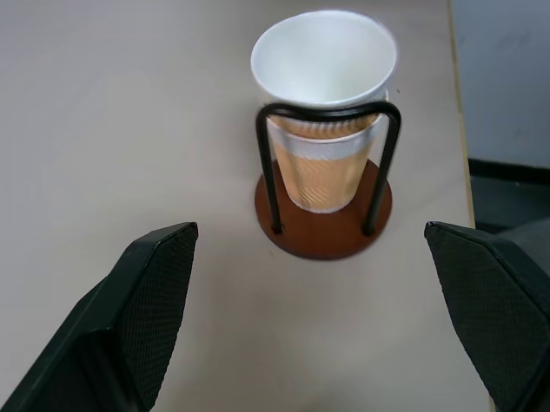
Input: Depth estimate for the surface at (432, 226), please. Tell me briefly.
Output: From the viewpoint of this photo, the surface at (432, 226) is 4.0 in away.
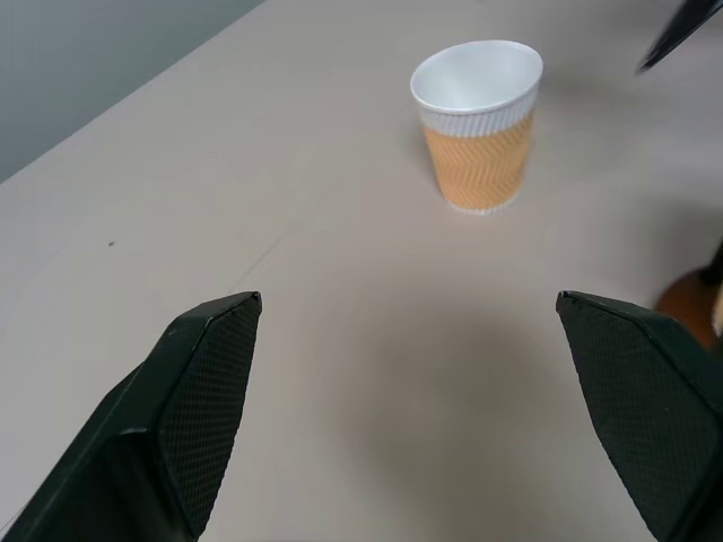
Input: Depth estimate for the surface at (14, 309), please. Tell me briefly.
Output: From the viewpoint of this photo, the surface at (14, 309) is 14.4 in away.
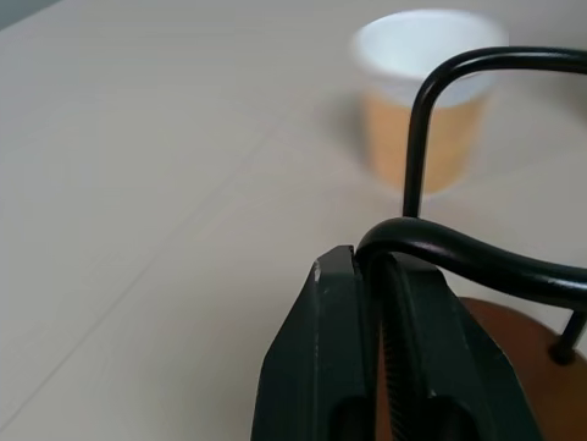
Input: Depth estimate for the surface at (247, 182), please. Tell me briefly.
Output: From the viewpoint of this photo, the surface at (247, 182) is 12.4 in away.
